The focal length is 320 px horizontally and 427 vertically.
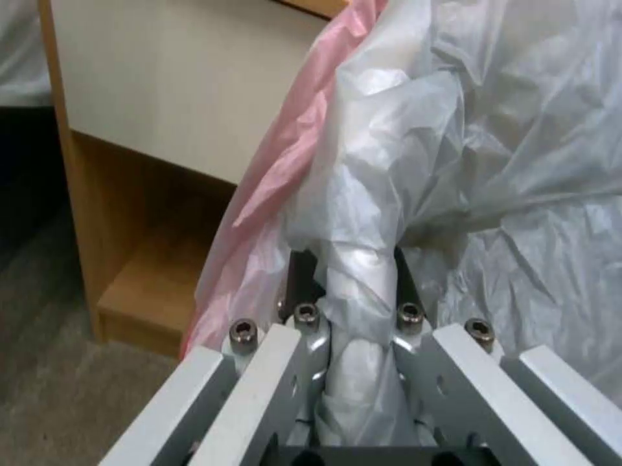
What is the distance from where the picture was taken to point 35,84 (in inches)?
13.82

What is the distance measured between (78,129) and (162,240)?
0.801 ft

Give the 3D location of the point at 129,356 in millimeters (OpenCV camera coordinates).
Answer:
(-286, 146, 491)

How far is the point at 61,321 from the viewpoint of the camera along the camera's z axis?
1.624 ft

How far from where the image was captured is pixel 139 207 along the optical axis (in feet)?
1.692

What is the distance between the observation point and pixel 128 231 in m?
0.500

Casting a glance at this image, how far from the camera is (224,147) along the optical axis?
0.333 m

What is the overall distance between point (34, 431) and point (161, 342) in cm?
16.4

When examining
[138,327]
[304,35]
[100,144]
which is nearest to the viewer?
[304,35]

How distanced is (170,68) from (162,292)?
294mm

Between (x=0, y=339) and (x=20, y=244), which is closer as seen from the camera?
(x=0, y=339)

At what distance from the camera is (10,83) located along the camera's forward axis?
0.331m

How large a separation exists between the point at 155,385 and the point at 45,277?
0.254 metres

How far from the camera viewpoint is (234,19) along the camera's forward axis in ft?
0.916

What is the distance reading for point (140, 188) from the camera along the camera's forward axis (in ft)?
1.662

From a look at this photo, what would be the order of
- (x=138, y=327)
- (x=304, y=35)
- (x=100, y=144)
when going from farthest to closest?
(x=138, y=327)
(x=100, y=144)
(x=304, y=35)

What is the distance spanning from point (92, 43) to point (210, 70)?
0.383 feet

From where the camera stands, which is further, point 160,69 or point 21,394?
point 21,394

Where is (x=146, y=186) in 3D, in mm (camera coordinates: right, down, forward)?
(-275, -57, 525)

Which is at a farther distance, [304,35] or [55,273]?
[55,273]

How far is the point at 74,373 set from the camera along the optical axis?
0.455 meters

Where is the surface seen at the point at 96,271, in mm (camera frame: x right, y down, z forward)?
(-308, 42, 447)

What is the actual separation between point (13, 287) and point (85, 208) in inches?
9.66
